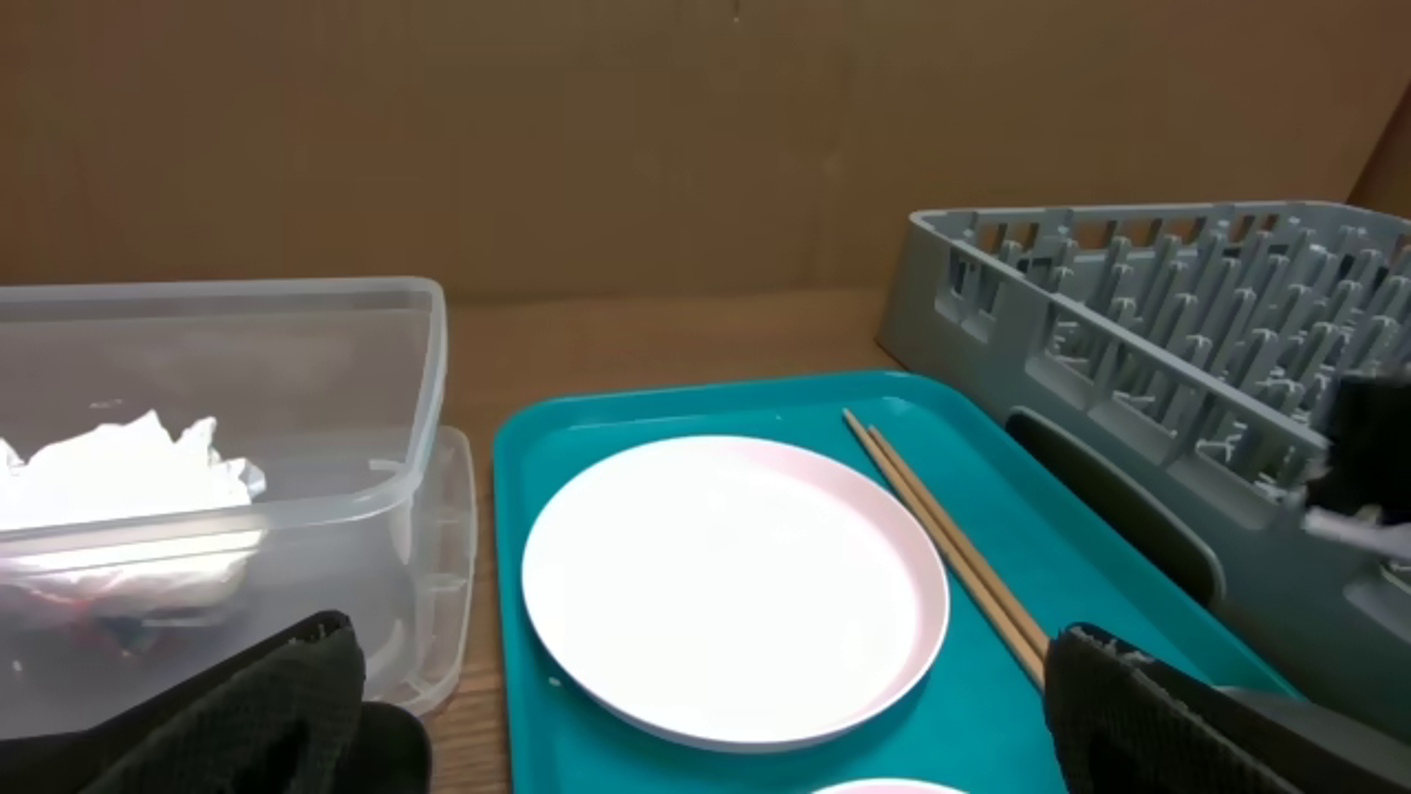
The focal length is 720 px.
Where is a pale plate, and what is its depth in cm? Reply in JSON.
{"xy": [735, 585], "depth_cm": 33.0}
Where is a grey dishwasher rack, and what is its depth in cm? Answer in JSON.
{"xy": [1147, 287], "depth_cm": 57.7}
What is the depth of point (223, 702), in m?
0.069
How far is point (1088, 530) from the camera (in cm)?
37.1
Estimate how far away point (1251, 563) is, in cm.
31.6
